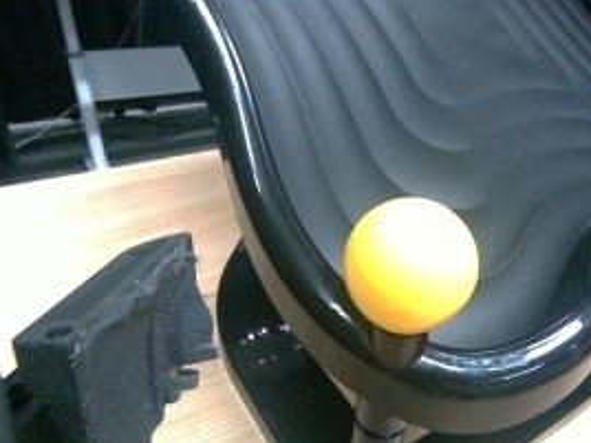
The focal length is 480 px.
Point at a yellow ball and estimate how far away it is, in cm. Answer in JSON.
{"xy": [409, 258], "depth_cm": 10.4}
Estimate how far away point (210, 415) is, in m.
0.23
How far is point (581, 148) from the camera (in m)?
0.23
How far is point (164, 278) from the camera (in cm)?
8.5
